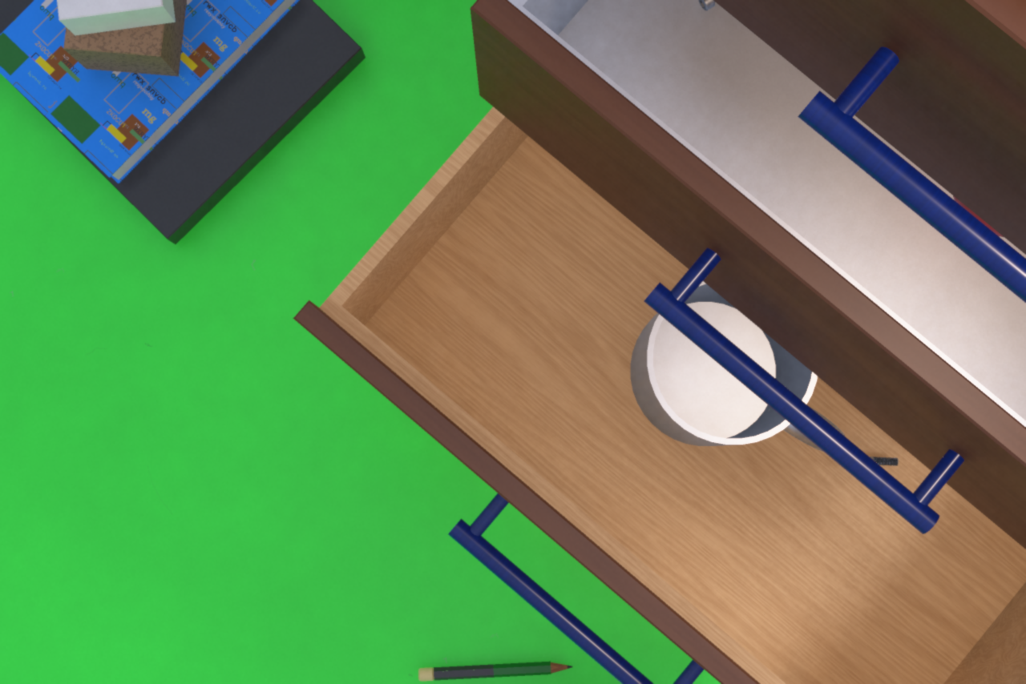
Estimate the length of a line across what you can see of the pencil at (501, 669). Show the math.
Actual size ≈ 10.4 cm
Edge pixels: (418, 674), (572, 666)
Size in the image = √((572 - 418)² + (674 - 666)²) = 154 px
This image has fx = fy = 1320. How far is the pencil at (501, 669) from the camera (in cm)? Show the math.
Depth = focal length · actual size / size in the image = 1320 · 10.4 / 154 = 89.1 cm
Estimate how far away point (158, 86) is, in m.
0.890
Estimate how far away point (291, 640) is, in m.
0.902
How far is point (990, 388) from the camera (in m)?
0.628
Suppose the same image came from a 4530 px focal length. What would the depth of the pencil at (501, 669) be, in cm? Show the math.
Depth = focal length · actual size / size in the image = 4530 · 10.4 / 154 = 305.9 cm
